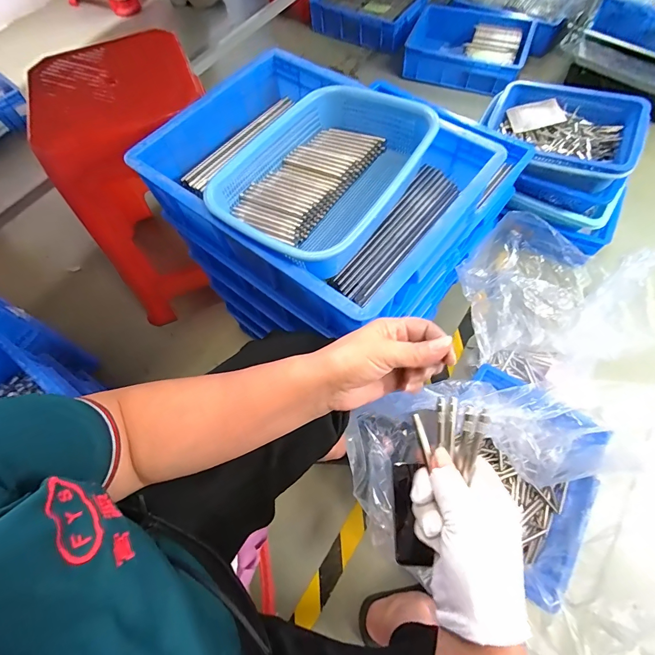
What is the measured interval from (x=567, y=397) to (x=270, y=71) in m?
0.844

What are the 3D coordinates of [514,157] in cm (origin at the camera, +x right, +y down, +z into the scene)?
(38.2, -34.7, 72.7)

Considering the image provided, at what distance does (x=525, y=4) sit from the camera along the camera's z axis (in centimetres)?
130.0

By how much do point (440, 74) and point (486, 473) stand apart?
143.6 cm

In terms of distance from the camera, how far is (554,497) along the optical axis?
2.238 ft

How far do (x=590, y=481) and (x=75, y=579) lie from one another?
29.71 inches

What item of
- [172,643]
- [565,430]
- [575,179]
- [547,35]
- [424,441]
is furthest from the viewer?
[547,35]

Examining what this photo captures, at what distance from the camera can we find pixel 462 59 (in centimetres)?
121.3

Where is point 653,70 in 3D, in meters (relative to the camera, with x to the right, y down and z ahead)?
(0.967, -0.761, 1.053)

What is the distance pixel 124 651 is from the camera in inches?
7.27

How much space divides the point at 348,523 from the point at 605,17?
1577mm

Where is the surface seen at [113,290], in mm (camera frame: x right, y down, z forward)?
(-619, -107, 1027)

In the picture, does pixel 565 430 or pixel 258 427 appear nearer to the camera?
pixel 258 427

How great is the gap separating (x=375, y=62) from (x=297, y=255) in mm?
1405

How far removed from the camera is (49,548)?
0.180 m

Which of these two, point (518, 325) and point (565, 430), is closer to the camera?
point (565, 430)

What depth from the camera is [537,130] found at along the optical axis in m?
0.833

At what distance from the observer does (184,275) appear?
837 millimetres

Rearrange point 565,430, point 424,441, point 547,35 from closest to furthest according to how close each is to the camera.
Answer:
point 424,441, point 565,430, point 547,35

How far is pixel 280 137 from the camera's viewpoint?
0.497 metres

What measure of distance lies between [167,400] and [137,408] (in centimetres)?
2.8

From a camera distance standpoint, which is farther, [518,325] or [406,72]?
[406,72]

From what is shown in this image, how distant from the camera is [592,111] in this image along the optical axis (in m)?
0.834
